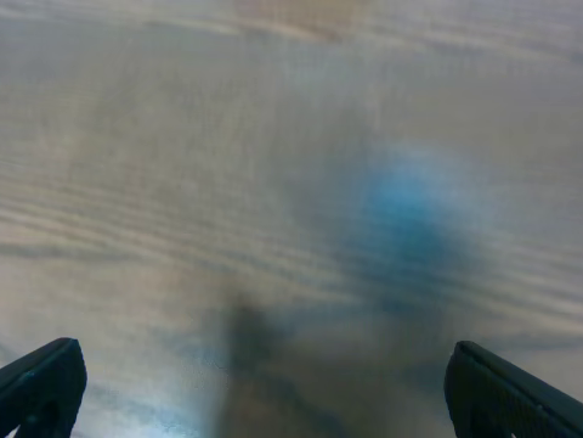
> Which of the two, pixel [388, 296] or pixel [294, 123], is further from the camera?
pixel [294, 123]
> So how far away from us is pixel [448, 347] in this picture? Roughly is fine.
7 inches
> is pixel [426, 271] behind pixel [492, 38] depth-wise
no
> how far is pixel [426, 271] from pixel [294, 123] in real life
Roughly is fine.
5 inches
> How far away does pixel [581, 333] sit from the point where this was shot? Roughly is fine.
8 inches
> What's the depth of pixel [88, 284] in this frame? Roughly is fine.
8 inches
